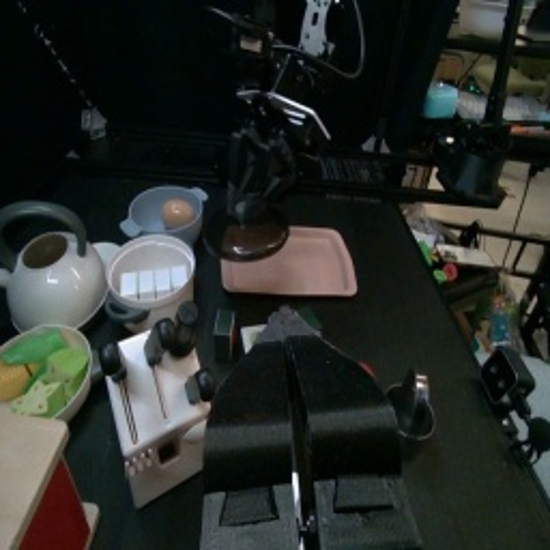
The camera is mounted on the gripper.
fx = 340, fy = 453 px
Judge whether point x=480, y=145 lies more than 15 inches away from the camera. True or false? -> true
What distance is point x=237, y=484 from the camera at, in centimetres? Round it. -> 6 centimetres
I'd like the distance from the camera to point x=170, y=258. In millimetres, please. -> 561 millimetres
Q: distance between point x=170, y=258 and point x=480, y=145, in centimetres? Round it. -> 73 centimetres
